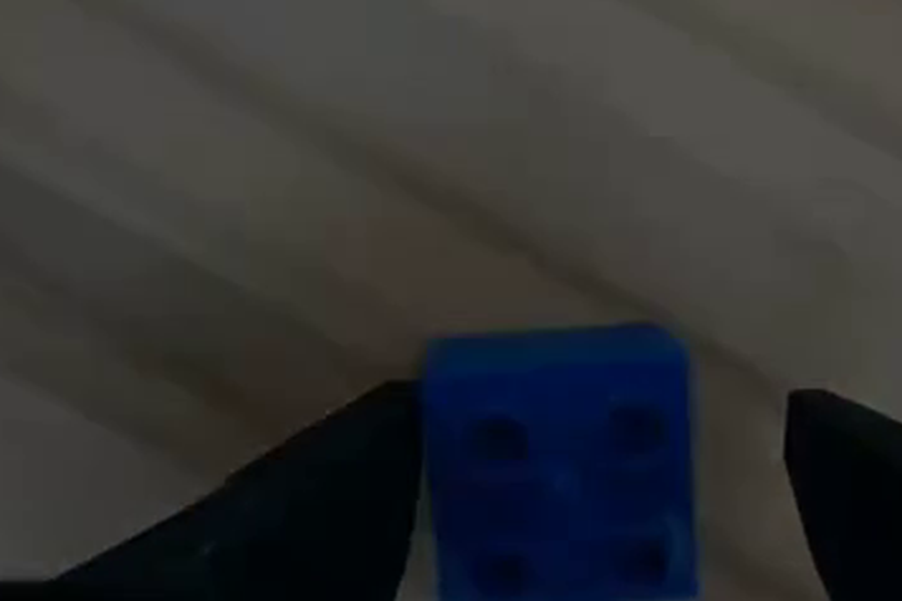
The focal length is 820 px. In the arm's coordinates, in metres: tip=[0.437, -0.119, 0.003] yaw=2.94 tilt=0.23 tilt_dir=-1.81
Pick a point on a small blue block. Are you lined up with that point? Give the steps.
Small blue block: pixel (554, 405)
Going straight down, the gripper lands at: (613, 412)
Offset right in the image ~ -0.008 m
Offset up in the image ~ 0.004 m
Image right, in the arm's axes = (cos(yaw), sin(yaw)) = (cos(2.94), sin(2.94)) = (-0.980, 0.200)
Image up, in the arm's axes = (-sin(yaw), cos(yaw)) = (-0.200, -0.980)
Move = offset right * image right + offset up * image up = -0.008 * (-0.980, 0.200) + 0.004 * (-0.200, -0.980) = (0.007, -0.006) m
Target = tip + move = (0.437, -0.119) + (0.007, -0.006) = (0.444, -0.125) m
Length of the move = sqrt(0.007**2 + (-0.006)**2) = 0.009 m
Lined up (within 0.02 m)? 0.009 < 0.02, so yes
